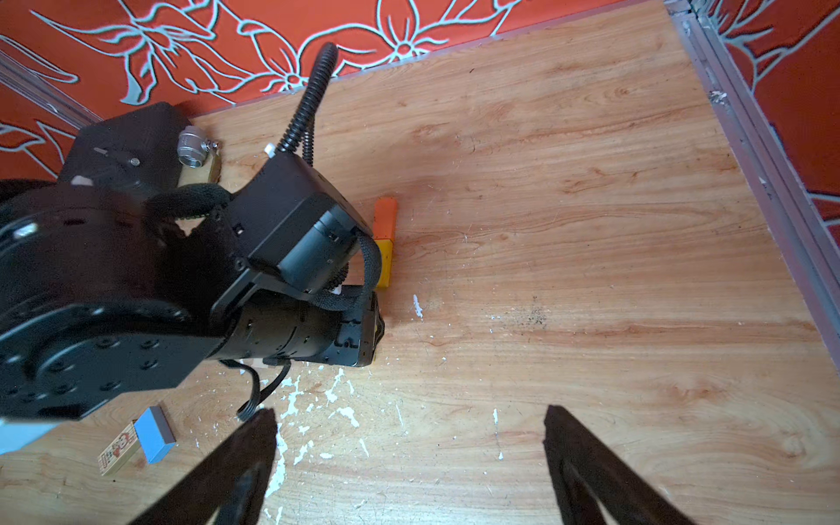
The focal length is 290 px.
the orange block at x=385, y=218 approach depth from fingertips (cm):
32.8
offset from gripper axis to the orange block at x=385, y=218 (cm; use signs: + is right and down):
-3.9, 5.2
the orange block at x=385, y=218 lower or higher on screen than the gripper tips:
higher
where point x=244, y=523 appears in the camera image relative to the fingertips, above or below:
below
